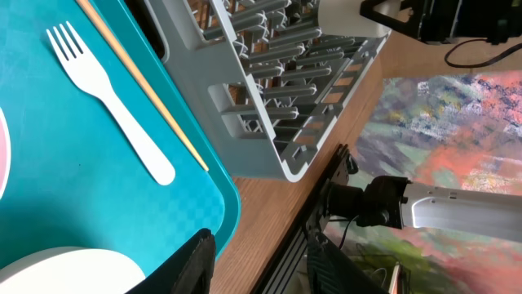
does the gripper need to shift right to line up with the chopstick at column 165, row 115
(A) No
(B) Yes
(A) No
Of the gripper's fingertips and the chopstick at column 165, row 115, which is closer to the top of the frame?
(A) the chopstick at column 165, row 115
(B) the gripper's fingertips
(A) the chopstick at column 165, row 115
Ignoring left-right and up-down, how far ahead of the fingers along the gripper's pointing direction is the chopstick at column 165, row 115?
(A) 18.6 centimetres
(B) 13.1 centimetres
(A) 18.6 centimetres
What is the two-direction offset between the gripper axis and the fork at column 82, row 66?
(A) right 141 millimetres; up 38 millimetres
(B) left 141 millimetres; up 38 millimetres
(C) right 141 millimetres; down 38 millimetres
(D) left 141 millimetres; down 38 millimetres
(B) left 141 millimetres; up 38 millimetres
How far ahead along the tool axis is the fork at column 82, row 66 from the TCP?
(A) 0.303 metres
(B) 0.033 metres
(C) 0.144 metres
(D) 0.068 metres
(C) 0.144 metres
